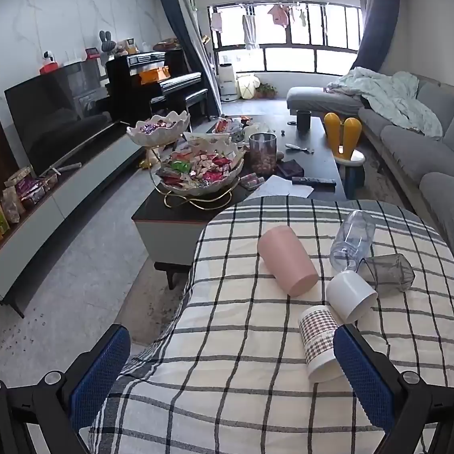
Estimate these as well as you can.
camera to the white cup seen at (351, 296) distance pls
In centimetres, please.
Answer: 32.4 centimetres
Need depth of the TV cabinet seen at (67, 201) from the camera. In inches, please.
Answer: 51.2 inches
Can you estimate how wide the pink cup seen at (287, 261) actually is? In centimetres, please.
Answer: 7.0 centimetres
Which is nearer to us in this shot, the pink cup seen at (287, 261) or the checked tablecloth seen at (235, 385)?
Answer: The checked tablecloth
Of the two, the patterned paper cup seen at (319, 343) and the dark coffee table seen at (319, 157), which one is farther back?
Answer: The dark coffee table
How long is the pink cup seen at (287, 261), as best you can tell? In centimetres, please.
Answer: 12.3 centimetres
